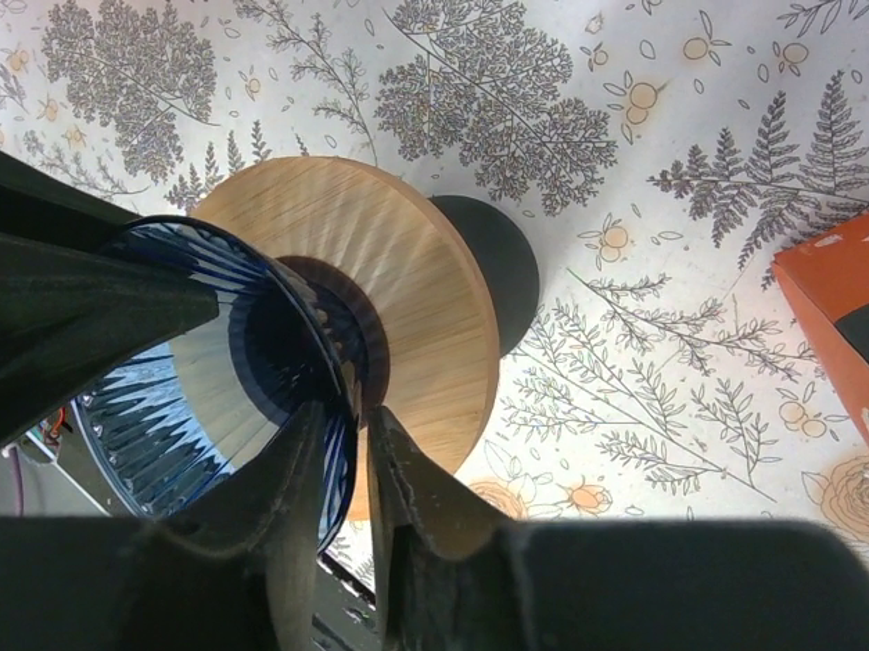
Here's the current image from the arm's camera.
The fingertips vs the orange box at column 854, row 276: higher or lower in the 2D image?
lower
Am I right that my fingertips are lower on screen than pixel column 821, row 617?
no
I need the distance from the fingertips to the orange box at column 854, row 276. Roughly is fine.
~16 centimeters
